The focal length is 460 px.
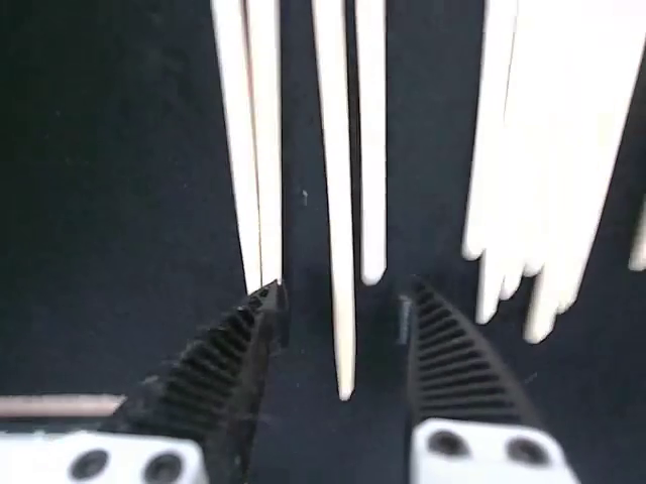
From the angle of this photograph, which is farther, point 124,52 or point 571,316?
point 571,316

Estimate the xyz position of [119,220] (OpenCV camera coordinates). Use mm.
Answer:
(-54, -4, 127)

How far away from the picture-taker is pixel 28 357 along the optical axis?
14.9 cm

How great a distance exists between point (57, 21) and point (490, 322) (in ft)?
0.46

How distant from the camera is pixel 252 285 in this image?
0.445ft

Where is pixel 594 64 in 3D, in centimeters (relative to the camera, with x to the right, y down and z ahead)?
(6.5, -4.0, 10.7)

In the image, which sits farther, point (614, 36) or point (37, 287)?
point (37, 287)

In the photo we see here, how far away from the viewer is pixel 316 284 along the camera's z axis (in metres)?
0.14

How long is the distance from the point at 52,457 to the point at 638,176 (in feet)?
0.47

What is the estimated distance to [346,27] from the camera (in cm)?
10.6

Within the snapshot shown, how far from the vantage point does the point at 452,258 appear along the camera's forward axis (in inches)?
5.15

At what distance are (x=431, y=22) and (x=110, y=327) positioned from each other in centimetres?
12.4

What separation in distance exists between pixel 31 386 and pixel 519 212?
0.16m

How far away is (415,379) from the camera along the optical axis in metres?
0.09

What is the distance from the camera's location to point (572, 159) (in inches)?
4.61

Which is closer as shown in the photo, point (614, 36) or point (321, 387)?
point (614, 36)

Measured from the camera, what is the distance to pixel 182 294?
0.14m

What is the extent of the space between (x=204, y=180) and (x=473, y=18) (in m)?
0.08

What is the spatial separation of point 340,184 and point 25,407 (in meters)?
0.14

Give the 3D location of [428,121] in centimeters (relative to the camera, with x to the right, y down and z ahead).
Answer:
(2.8, -2.8, 11.4)

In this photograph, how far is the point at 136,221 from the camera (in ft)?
0.41
